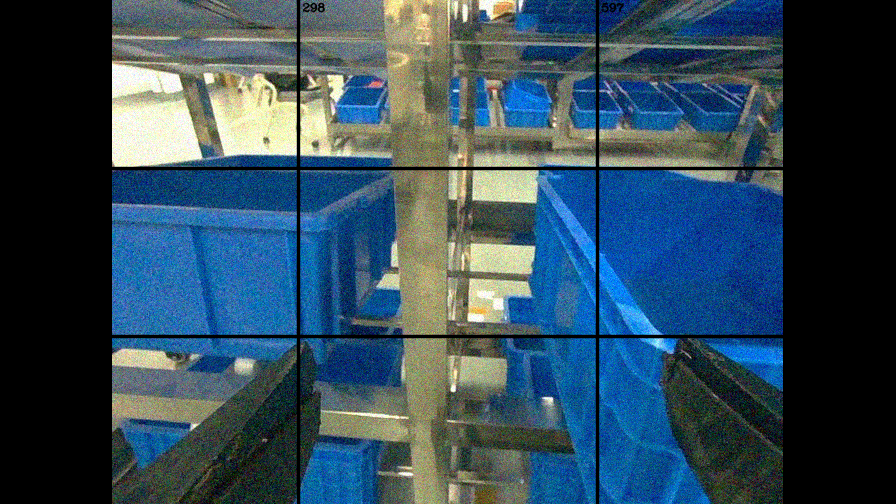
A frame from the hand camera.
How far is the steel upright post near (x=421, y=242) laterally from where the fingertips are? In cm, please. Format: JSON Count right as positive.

{"right_cm": -3.4}

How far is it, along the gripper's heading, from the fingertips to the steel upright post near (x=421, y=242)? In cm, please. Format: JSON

{"answer_cm": 20.2}

